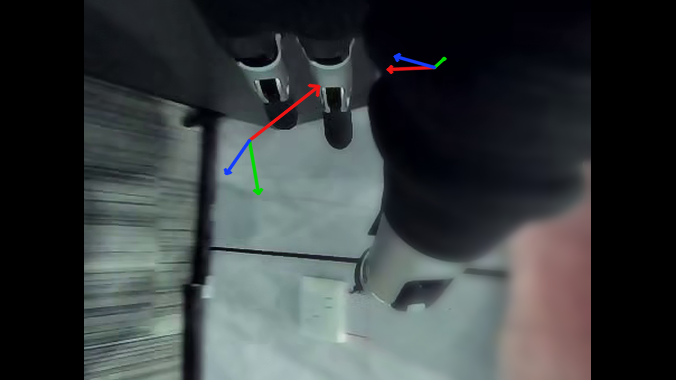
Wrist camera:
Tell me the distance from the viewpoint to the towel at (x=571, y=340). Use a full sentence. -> The range from the camera to the towel at (x=571, y=340) is 10.9 inches.
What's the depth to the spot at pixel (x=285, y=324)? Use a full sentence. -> The camera's distance to the spot at pixel (x=285, y=324) comes out to 21.9 inches.
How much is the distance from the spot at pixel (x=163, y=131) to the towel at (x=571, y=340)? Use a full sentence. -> Measured point to point, the spot at pixel (x=163, y=131) and the towel at (x=571, y=340) are 29.8 inches apart.
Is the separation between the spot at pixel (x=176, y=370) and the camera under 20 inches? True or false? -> False.
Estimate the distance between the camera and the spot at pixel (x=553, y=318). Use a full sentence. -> The spot at pixel (x=553, y=318) appears at a camera distance of 11.4 inches.
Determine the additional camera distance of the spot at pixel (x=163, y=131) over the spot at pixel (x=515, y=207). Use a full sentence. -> From the viewpoint, the spot at pixel (x=163, y=131) is farther than the spot at pixel (x=515, y=207) by approximately 26.2 inches.
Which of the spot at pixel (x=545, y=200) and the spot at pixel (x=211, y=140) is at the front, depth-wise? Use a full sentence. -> Between the spot at pixel (x=545, y=200) and the spot at pixel (x=211, y=140), the one more in the foreground is the spot at pixel (x=545, y=200).
